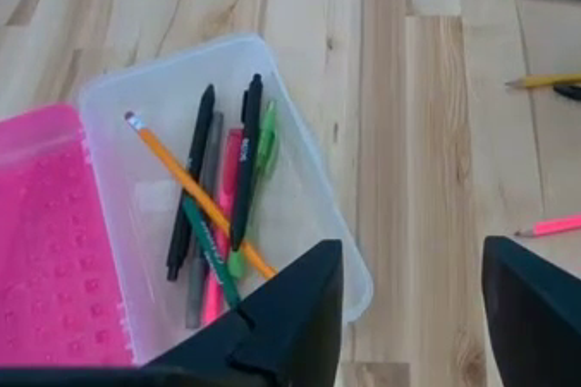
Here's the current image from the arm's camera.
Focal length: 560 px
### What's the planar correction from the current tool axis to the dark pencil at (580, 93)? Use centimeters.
14.1 right / 2.9 down

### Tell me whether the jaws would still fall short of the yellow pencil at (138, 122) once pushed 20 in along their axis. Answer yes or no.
No.

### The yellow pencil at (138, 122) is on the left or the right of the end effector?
left

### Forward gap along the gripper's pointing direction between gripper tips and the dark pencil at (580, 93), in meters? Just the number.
0.291

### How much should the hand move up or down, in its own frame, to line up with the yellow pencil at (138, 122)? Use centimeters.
4.4 down

